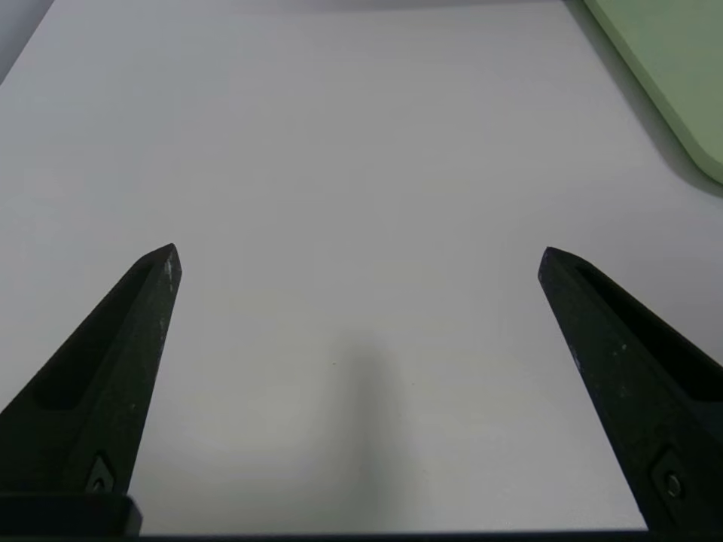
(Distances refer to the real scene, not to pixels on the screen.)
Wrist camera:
Input: I want to know how far the spot at 95,264 is from the spot at 358,223.
Output: 132 millimeters.
Input: what depth is the spot at 583,391 at
Output: 197 millimeters.
Input: Depth estimate for the spot at 358,223, please.
Output: 247 millimeters.
